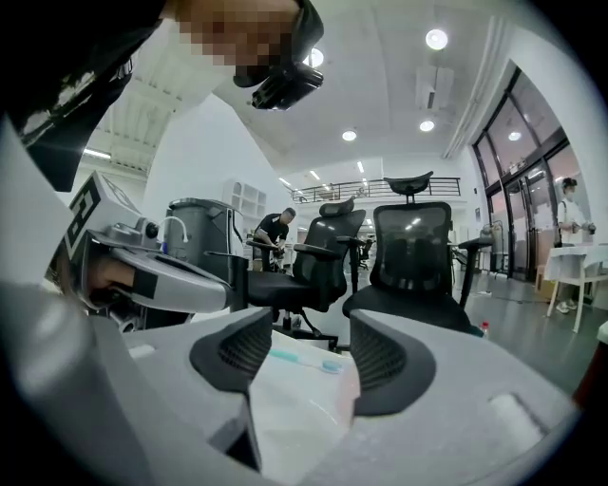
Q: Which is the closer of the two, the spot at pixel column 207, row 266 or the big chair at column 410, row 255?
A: Should be the big chair at column 410, row 255.
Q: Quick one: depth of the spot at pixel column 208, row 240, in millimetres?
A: Approximately 1086 mm.
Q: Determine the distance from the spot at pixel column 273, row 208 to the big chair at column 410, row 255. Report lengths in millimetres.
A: I get 3422 mm.
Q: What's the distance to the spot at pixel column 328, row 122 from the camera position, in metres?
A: Roughly 4.602 m.
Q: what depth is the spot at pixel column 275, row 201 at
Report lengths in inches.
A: The camera is 147.7 in from the spot at pixel column 275, row 201.
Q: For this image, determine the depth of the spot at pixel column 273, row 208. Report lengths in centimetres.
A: It's roughly 367.7 cm from the lens.
